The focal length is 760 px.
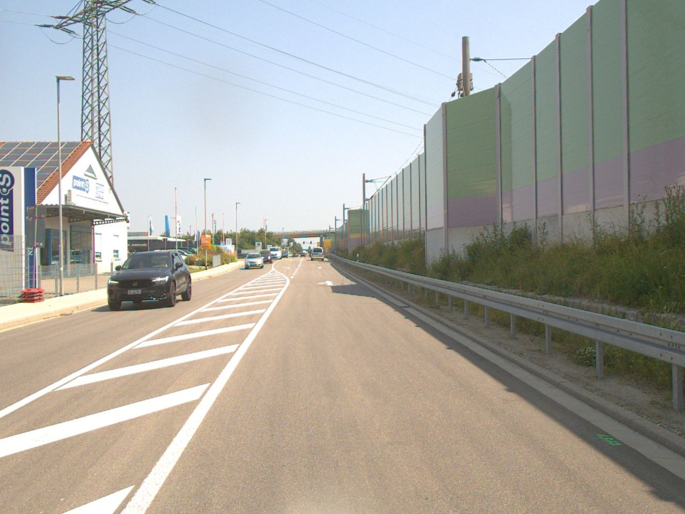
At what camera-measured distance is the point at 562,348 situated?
11.7 m

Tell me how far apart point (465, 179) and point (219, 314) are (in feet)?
40.6

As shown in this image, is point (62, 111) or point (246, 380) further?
point (62, 111)

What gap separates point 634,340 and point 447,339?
18.0 feet

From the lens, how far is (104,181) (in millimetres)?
55366

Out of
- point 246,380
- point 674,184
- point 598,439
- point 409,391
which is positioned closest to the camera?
point 598,439

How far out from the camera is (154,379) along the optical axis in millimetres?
9263

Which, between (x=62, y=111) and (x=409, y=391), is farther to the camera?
(x=62, y=111)

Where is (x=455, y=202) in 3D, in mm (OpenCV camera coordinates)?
(4275, -1941, 28390)

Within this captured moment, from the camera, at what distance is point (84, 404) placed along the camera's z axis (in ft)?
24.8

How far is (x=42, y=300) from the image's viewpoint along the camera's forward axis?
2453cm

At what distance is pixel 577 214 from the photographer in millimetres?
18838

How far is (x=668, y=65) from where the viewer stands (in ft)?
45.9

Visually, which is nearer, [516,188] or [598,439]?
[598,439]

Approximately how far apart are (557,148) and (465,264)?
6.54 meters

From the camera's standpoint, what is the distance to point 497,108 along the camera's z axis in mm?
26015

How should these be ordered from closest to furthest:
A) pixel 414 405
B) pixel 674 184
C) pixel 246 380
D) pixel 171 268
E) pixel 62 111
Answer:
pixel 414 405 < pixel 246 380 < pixel 674 184 < pixel 171 268 < pixel 62 111

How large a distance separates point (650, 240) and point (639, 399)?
22.8 ft

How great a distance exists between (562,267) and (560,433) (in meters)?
10.4

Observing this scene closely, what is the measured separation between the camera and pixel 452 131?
93.5ft

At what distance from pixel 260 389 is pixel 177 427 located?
185 cm

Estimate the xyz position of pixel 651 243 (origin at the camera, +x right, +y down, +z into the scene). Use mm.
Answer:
(5698, -234, 13907)

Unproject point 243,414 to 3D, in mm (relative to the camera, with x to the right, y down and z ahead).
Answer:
(-940, 1428, 7203)
